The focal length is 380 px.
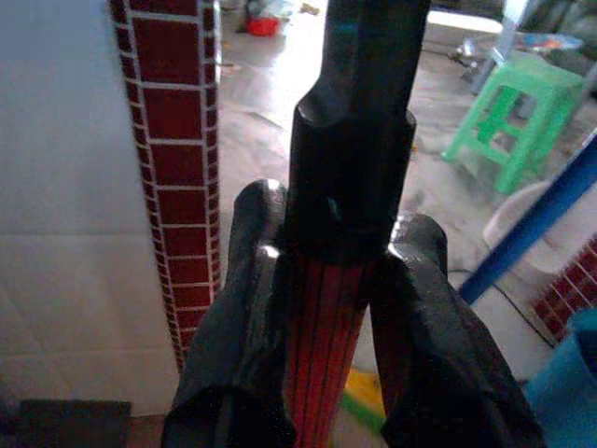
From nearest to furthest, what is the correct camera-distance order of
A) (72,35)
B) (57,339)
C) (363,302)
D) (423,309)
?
(423,309)
(363,302)
(72,35)
(57,339)

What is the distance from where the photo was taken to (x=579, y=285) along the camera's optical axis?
2.894 ft

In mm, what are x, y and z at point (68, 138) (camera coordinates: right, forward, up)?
(-194, 315, 71)

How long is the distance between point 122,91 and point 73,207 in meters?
0.136

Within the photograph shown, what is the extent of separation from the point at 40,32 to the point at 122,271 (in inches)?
9.86

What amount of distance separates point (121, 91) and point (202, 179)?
9.6 cm

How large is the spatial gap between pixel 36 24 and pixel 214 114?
130 millimetres

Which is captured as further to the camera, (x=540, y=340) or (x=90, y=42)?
(x=540, y=340)

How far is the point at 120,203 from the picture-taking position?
1.201 ft

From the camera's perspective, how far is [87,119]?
306 mm

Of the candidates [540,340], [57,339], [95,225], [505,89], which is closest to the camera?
[95,225]

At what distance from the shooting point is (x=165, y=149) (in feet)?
1.061

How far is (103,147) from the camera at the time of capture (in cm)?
32.4

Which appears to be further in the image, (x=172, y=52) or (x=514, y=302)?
(x=514, y=302)

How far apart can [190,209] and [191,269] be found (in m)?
0.086

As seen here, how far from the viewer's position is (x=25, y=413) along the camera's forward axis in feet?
1.978

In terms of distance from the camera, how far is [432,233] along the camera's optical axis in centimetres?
10.4

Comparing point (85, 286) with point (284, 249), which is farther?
point (85, 286)

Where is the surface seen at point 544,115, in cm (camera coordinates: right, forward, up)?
(78.9, 123.5, 35.2)

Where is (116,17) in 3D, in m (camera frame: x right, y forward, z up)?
(-0.125, 0.255, 0.139)

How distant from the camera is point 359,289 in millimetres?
84

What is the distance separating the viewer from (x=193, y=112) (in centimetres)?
30.5

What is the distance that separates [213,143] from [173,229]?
0.341 ft
